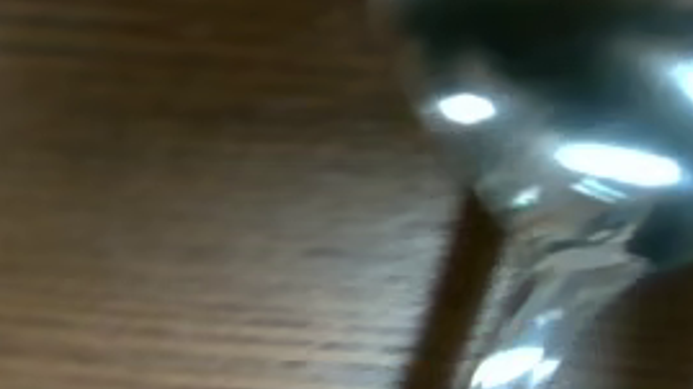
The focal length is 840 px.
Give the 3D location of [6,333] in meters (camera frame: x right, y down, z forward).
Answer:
(-0.033, 0.014, 0.078)

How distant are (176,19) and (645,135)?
1.44 inches

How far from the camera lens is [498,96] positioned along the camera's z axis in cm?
6.6

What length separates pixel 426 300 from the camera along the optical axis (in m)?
0.078

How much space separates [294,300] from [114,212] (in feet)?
0.061

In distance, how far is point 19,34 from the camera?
6.1 cm

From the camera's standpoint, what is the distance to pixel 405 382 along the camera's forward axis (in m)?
0.084

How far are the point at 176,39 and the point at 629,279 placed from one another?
0.145 feet

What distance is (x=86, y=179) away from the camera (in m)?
0.069

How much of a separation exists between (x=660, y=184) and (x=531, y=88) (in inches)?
0.54

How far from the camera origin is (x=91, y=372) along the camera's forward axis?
0.081 metres

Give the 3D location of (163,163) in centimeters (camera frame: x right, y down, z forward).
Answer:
(-1.5, -0.3, 6.9)

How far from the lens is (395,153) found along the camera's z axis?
69mm

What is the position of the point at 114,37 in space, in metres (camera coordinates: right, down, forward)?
(-0.018, -0.012, 0.062)

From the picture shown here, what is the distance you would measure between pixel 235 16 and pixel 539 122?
0.080ft

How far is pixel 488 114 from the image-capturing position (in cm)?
6.7

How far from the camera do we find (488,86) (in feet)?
0.216
